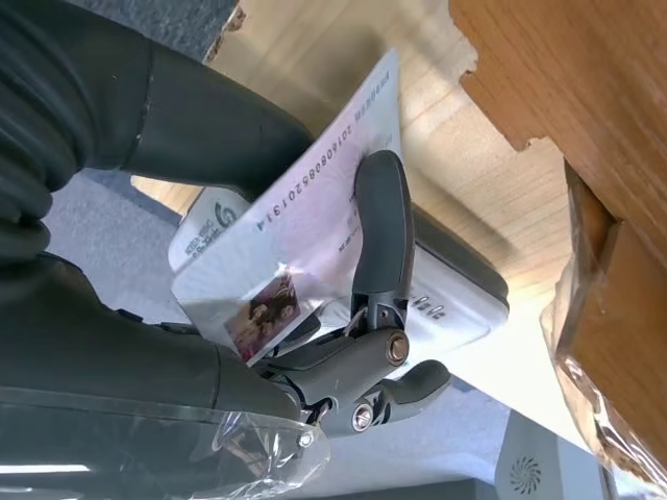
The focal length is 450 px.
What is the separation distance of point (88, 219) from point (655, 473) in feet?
5.301

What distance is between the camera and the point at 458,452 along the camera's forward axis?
2.499 m

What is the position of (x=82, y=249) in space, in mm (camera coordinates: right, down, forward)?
(-854, -1, 1579)

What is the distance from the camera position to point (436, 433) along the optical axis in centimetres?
233.1

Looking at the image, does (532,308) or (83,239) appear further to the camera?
(83,239)

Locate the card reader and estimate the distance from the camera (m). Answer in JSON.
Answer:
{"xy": [442, 292], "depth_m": 0.156}

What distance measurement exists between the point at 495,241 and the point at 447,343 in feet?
0.150

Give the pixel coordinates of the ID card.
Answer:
[287, 250]

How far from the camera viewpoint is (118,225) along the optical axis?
1.459 m

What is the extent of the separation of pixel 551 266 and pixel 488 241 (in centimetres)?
3.2

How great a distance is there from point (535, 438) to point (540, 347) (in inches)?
42.95

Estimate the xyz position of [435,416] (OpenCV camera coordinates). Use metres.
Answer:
(0.502, 0.819, 2.166)

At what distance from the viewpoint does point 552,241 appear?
17.0cm

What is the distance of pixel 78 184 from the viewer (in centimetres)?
134.5

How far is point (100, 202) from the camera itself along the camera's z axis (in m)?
1.393

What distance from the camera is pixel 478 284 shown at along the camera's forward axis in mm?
159

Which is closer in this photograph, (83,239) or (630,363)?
(630,363)

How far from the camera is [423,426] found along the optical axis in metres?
2.291
